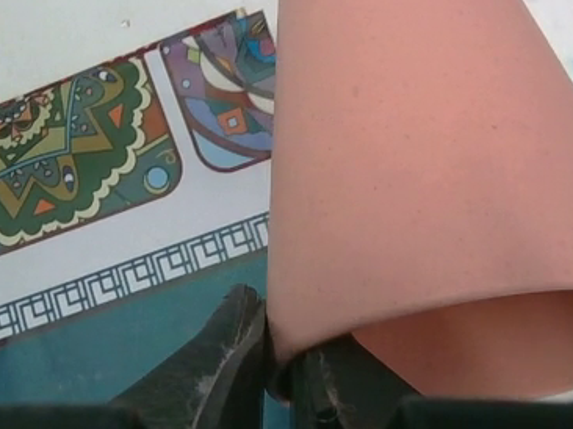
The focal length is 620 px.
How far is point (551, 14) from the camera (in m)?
0.231
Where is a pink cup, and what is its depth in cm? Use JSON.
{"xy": [450, 140], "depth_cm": 11.0}
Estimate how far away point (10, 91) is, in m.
0.236
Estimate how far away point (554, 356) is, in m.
0.149
